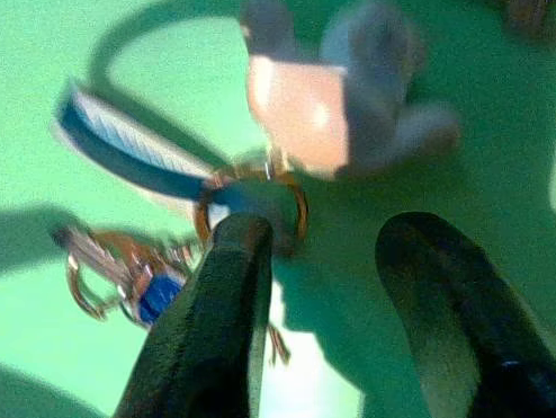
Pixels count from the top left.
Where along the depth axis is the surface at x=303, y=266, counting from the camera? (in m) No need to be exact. Approximately 0.12 m.
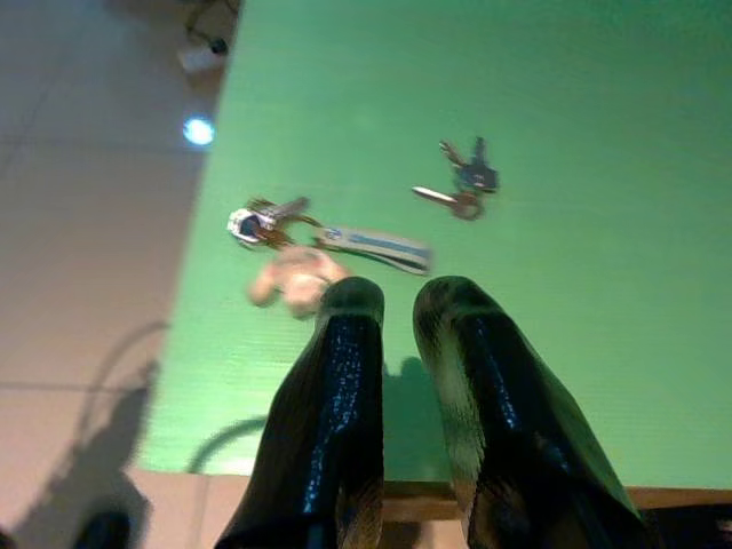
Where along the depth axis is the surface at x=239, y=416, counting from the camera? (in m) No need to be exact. Approximately 0.18 m.
